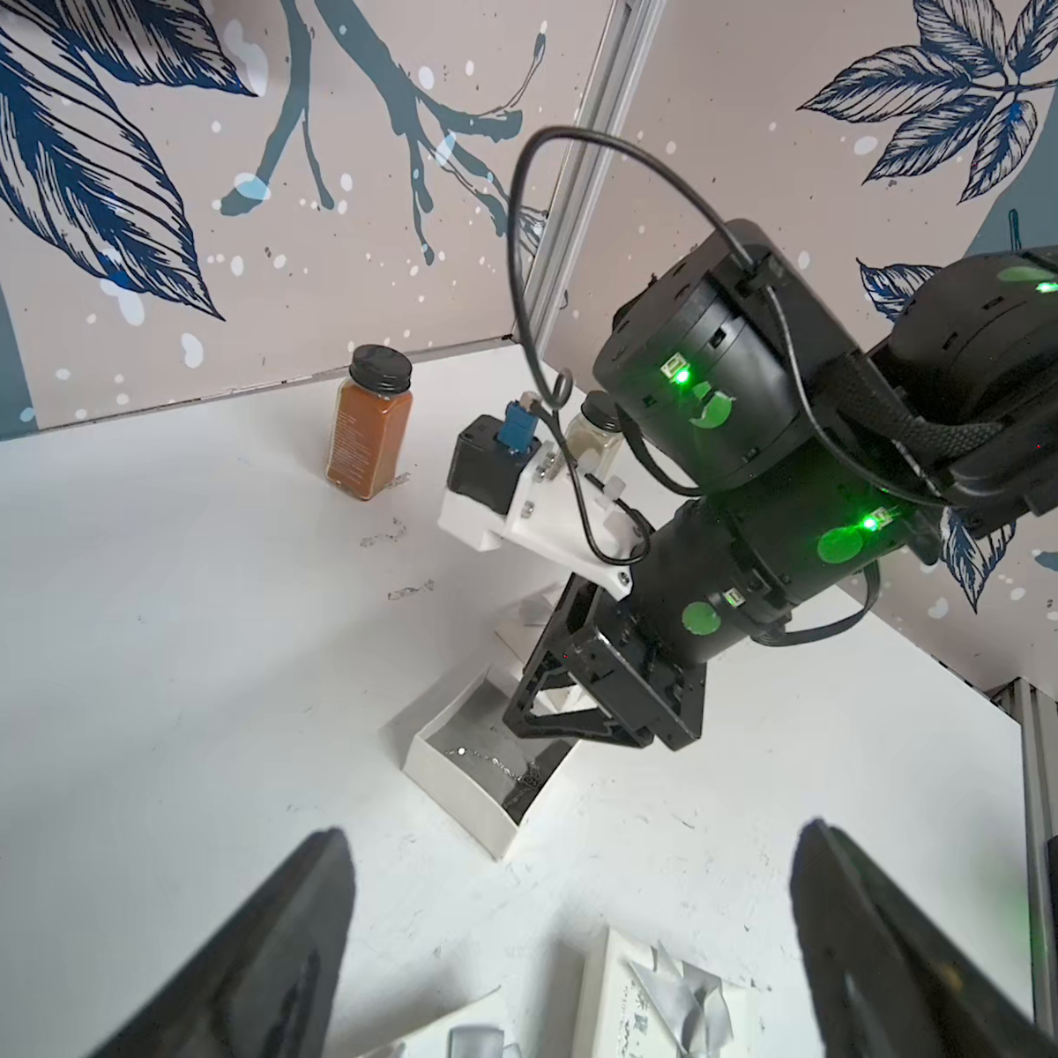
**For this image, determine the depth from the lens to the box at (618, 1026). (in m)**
About 0.250 m.

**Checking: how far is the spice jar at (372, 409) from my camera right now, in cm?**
42.9 cm or so.

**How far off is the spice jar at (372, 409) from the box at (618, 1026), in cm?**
Roughly 36.5 cm in a straight line.

